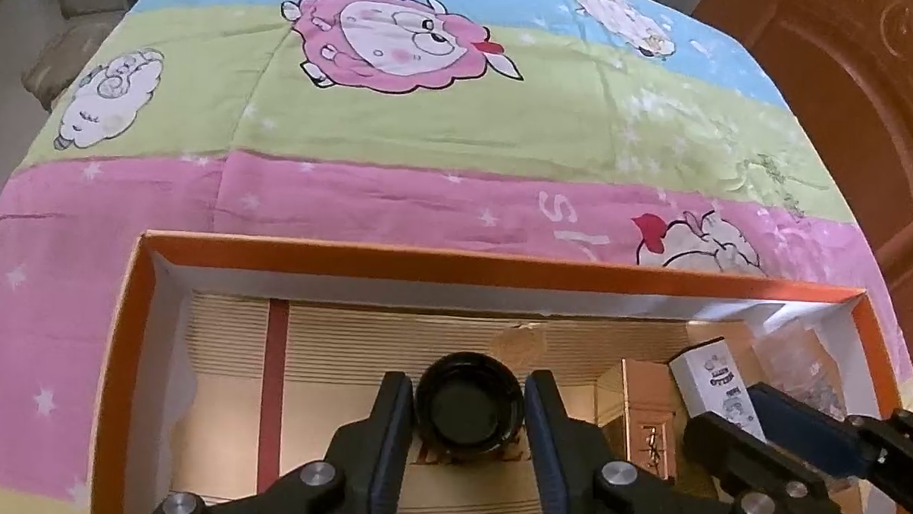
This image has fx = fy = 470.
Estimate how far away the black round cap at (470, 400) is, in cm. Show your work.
Real size ≈ 3.0 cm
Endpoints: (470, 352), (470, 461)
Size in pixels = 461 − 352 = 109 px
Depth = focal length × real size ÷ size in pixels = 470 × 3.0 ÷ 109 = 12.9 cm
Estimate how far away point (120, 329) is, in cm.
8.8
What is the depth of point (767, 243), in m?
0.220
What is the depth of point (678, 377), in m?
0.152
